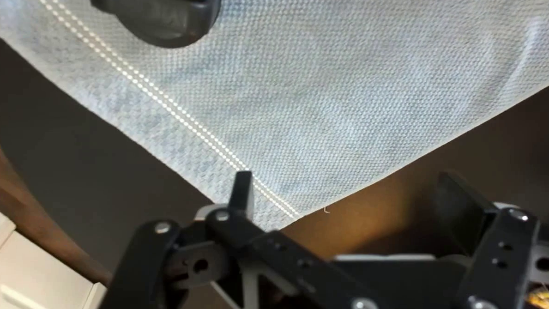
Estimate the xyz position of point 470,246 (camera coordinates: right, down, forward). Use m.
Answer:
(0.077, 0.036, 0.131)

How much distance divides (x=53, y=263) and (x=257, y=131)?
170.8 cm

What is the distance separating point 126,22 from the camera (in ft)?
0.758

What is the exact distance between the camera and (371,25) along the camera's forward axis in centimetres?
29.4

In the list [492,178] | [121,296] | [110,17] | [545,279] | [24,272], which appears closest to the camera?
[121,296]

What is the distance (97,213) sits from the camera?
0.418 meters

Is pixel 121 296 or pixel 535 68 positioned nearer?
pixel 121 296

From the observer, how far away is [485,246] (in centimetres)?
9.3

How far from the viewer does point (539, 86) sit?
13.27 inches

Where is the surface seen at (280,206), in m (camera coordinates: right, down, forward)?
(0.008, 0.064, 0.420)

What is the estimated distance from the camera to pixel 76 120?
1.114 feet

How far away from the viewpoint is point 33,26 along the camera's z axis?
0.929ft

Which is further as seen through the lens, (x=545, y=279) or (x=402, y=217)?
(x=402, y=217)

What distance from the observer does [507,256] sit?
89mm

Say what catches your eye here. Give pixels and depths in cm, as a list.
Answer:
- blue-grey towel (332, 102): 33.7 cm
- lid (159, 16): 20.9 cm

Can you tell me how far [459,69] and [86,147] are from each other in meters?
0.383

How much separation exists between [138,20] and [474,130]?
34.7 centimetres

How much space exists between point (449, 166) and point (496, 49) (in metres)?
0.141
